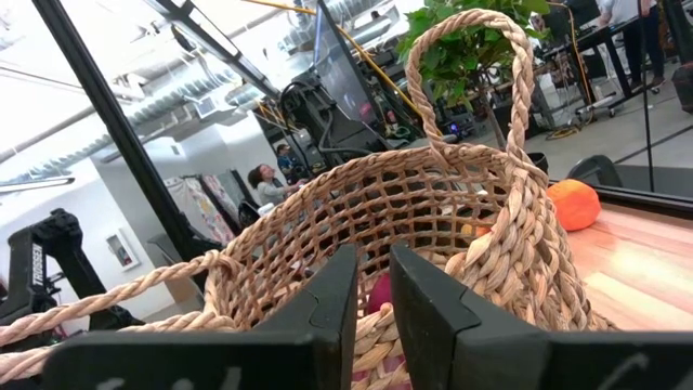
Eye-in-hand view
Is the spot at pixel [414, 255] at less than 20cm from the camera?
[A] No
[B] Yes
B
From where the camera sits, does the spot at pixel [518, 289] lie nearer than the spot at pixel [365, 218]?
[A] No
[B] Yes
B
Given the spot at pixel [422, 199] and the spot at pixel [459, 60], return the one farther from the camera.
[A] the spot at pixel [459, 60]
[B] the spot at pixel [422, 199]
A
